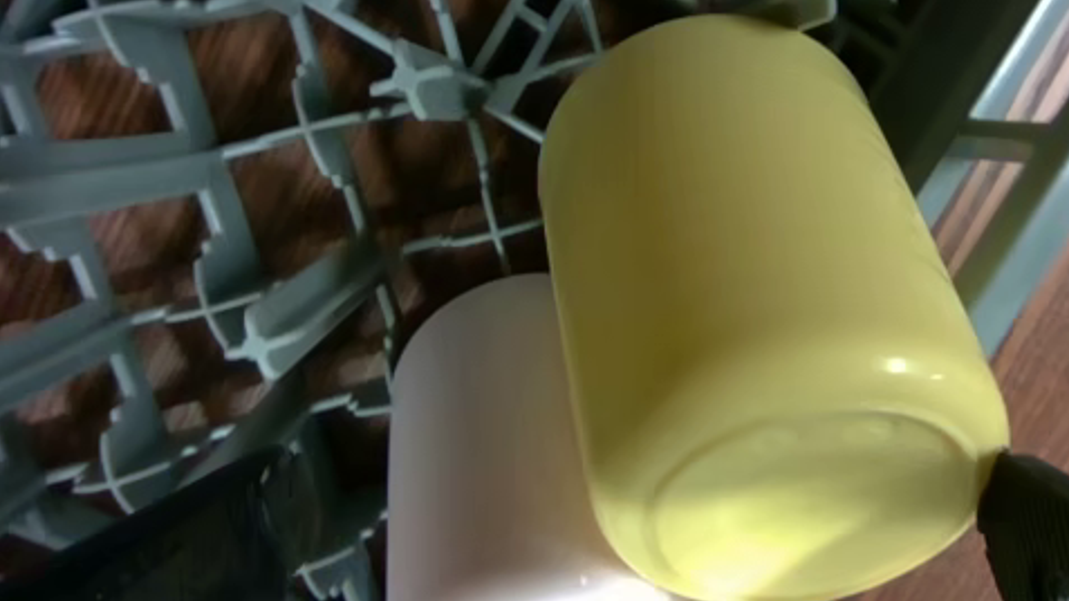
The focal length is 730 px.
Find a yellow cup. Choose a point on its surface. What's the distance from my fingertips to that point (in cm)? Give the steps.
Where the fingertips would meet: at (645, 485), depth ~ 9.5 cm
Yellow cup: at (792, 418), depth ~ 8.8 cm
Ahead = object depth - fingertip depth = 8.8 - 9.5 = -0.7 cm
Right of the fingertips ~ 1.8 cm
Down from the fingertips ~ -1.1 cm
Distance = sqrt(ahead**2 + right**2 + down**2) = sqrt((-0.7)**2 + 1.8**2 + (-1.1)**2) = 2.2 cm
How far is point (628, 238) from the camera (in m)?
0.11
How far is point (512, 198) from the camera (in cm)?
21.7
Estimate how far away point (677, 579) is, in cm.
10.2
